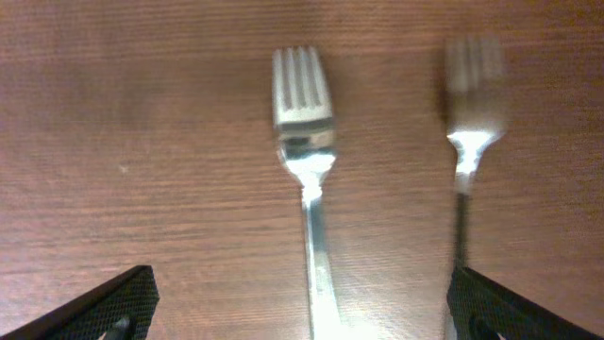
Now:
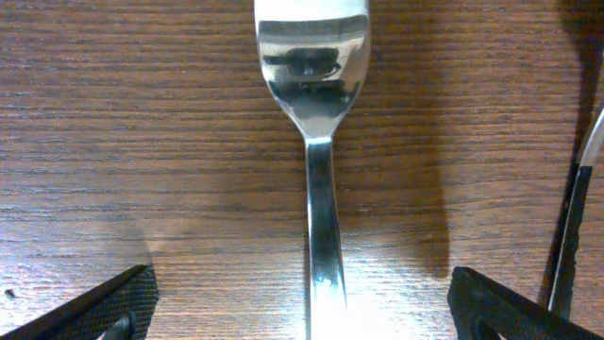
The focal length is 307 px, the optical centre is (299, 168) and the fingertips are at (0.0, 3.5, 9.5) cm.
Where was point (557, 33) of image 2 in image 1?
[433, 123]
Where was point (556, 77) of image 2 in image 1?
[437, 146]
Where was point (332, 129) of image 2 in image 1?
[322, 178]
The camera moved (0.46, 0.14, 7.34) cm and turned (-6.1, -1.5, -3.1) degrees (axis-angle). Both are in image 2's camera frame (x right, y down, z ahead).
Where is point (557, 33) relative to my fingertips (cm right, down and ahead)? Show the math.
In image 1: (433, 123)
Lens distortion: small
Without the rotation = (433, 123) rotated by (6.1, 1.5, 3.1) degrees = (449, 96)
Shift in x = 449 - 557 = -108 px
Pixels from centre = 449 - 299 = 150 px
Depth = (focal length · move right - pixels from centre · move ahead) / shift = (307 · 0.46 - 150 · 7.34) / (-108) = (141.22 - 1101) / (-108) = -959.78 / (-108) = 8.9 cm
Right of the camera ≈ 7.6 cm
Down from the camera ≈ -4.0 cm
Offset = (right, down, depth) - fingertips = (7.6, -4.0, 8.9) - (0.0, 3.5, 9.5) = (7.6, -7.5, -0.6) cm
Is that point where the fingertips would close? no
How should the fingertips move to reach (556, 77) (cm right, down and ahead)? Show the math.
In image 1: (437, 146)
Lens distortion: small
Without the rotation = (437, 146) rotated by (6.1, 1.5, 3.1) degrees = (450, 120)
Shift in x = 450 - 556 = -106 px
Pixels from centre = 450 - 299 = 151 px
Depth = (focal length · move right - pixels from centre · move ahead) / shift = (307 · 0.46 - 151 · 7.34) / (-106) = (141.22 - 1108.34) / (-106) = -967.12 / (-106) = 9.1 cm
Right of the camera = (x - centre x) · depth / focal length = (556 - 299) · 9.1 / 307 = 7.6 cm
Down from the camera = (y - centre y) · depth / focal length = (77 - 168) · 9.1 / 307 = -2.7 cm
Offset = (right, down, depth) - fingertips = (7.6, -2.7, 9.1) - (0.0, 3.5, 9.5) = (7.6, -6.2, -0.4) cm
Is that point where the fingertips would close? no
